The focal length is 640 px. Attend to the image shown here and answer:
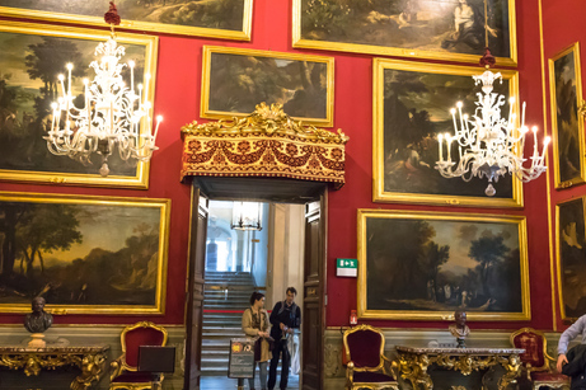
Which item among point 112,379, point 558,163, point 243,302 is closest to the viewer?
point 112,379

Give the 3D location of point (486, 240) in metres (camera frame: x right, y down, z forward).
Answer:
(3.07, 0.73, 9.99)

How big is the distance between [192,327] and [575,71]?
6951 mm

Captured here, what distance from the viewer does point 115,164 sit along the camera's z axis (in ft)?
30.3

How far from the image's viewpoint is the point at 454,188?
1007 cm

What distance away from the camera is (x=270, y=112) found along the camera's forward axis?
9097 mm

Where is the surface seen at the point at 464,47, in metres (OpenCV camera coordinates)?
(2.88, -2.48, 10.55)

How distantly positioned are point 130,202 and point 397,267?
4.09 metres

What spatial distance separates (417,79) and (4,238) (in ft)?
21.7

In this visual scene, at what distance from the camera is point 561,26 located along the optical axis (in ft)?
33.7

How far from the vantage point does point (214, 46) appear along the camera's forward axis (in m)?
9.81

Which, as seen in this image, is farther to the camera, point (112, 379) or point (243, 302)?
point (243, 302)

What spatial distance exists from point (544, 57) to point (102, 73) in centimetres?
731

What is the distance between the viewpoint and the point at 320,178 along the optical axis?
29.4ft

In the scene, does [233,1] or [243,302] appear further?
[243,302]

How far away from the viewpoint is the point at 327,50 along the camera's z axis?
10118 mm

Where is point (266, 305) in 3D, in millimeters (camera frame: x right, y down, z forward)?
(-695, 2906, 16769)

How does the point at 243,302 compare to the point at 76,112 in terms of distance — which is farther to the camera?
the point at 243,302

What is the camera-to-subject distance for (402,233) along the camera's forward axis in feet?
32.1

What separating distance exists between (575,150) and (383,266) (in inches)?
135

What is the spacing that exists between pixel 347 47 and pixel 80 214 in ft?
15.8

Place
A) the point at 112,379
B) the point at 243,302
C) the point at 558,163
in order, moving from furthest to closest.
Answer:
the point at 243,302 > the point at 558,163 > the point at 112,379

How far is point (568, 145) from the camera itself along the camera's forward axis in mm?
9714
